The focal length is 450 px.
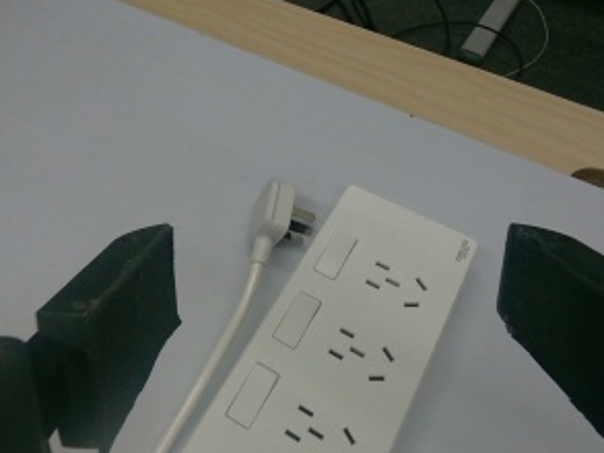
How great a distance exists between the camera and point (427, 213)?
297 mm

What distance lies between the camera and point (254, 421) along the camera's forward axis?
21.5cm

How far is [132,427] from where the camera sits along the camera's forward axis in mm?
237

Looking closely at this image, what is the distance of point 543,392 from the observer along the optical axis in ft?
0.79

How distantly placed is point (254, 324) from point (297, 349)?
0.04m

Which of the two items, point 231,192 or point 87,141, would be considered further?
point 87,141

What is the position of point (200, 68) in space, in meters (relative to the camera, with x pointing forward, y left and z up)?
(0.369, 0.084, 0.131)

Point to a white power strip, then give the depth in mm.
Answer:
(345, 340), 232 mm

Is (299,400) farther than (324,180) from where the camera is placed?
No

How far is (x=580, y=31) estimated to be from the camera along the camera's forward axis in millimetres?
1288

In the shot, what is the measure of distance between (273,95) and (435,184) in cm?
14.4

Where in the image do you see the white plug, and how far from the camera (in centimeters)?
(279, 217), 26.0 centimeters

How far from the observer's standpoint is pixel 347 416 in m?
0.21

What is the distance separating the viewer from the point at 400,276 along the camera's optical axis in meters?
0.25

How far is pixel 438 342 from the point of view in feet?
0.83

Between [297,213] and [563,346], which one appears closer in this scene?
[563,346]

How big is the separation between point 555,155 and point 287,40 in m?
0.25

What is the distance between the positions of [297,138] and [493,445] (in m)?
0.23

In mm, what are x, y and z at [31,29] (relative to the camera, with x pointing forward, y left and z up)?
(398, 245, 179)
